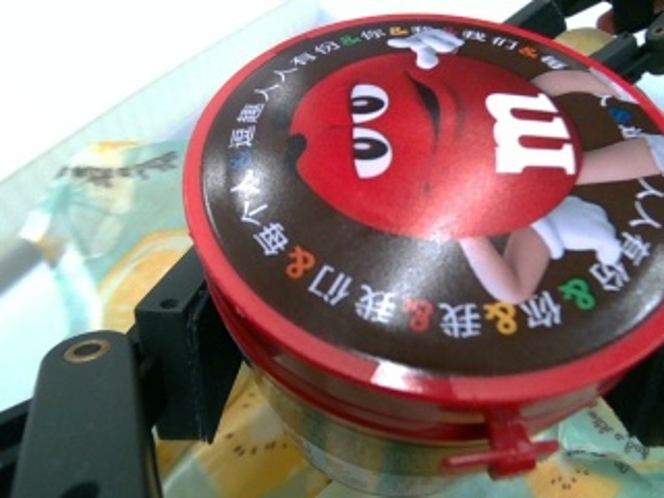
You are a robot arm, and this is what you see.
Please verify whether the lens is less than 34 mm from the round red-lidded tin at pixel (447, 208). Answer yes or no.
=> No.
How far from the round red-lidded tin at pixel (447, 208) is pixel (171, 295) (millimetres)? Use a full sentence.
=> The round red-lidded tin at pixel (447, 208) lies at a distance from pixel (171, 295) of about 47 mm.
Please tell me the depth of pixel (123, 279) as seen from the camera. I need it in millimetres. Use a full sentence.
=> Pixel (123, 279) sits 134 mm from the camera.
